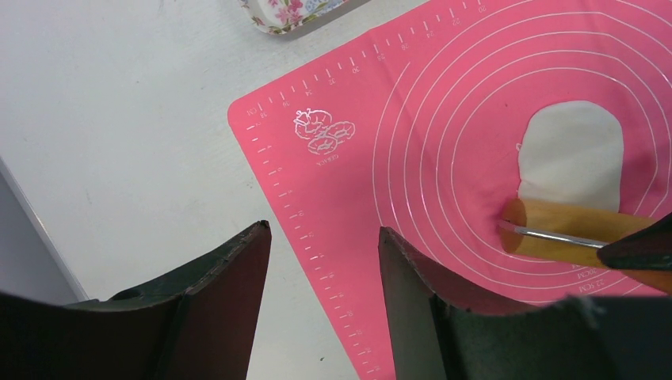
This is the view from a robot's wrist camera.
Query: If the camera were rotated 180 degrees about its viewing axis, would the dough appear to the right of the gripper?
[a] yes [b] no
Result: [b]
Query: If the next step is backing off from the dough, which way, right or left in the camera image, should the gripper head?
[a] right [b] left
Result: [b]
